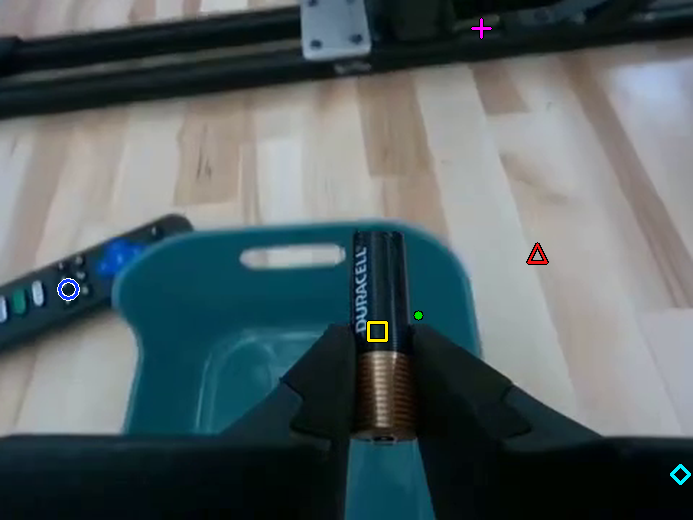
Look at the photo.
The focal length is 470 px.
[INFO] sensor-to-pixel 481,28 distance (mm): 345
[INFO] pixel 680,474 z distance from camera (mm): 35
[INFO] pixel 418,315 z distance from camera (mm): 202
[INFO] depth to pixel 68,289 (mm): 253
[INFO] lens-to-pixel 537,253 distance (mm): 268
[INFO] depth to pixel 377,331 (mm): 94
